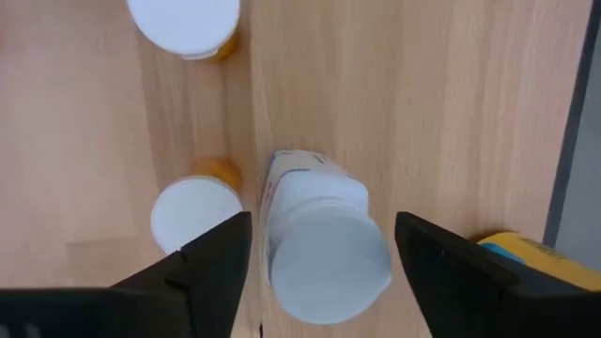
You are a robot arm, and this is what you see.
### If I slice the image with a vertical cut through the gripper, which piece, right or left, would not contain the white cap at (197, 203)?
right

### If the small white bottle at (326, 248) were moved to the other side of the white cap at (197, 203), which way would it travel in the picture, left or right?
left

